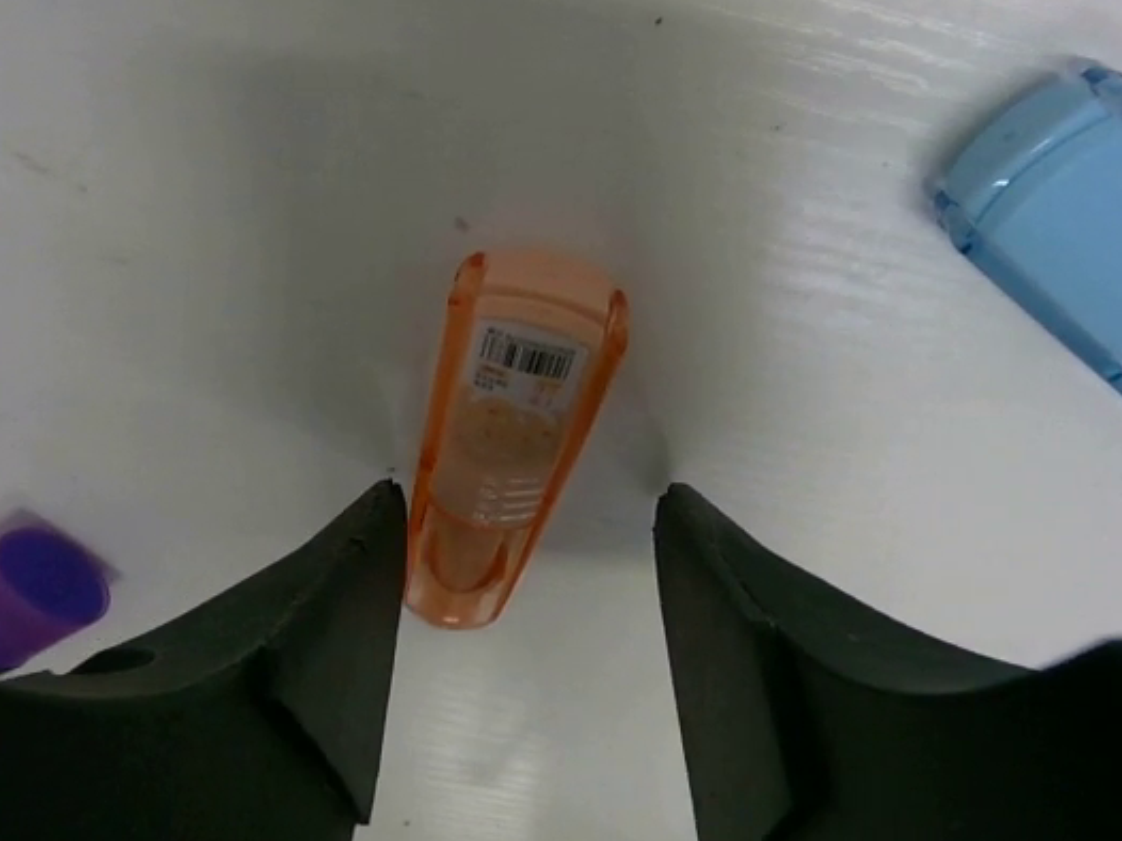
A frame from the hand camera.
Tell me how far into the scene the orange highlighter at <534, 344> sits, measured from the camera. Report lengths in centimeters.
11.9 centimeters
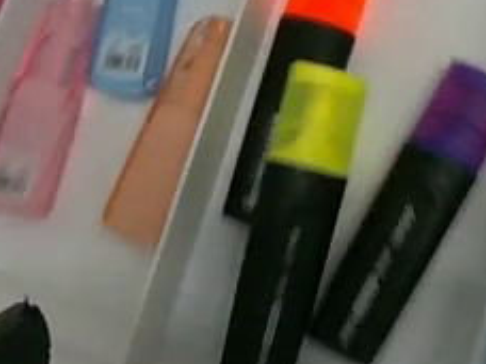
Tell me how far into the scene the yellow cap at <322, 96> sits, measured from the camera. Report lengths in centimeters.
26.5 centimeters
